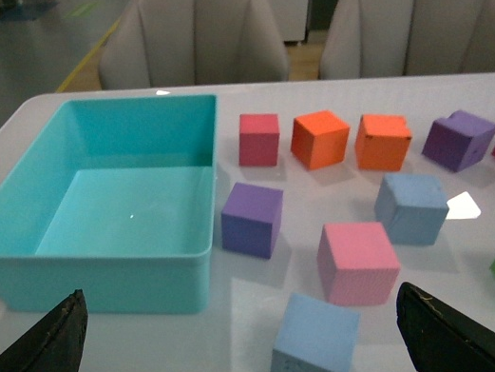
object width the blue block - 8.3 centimeters
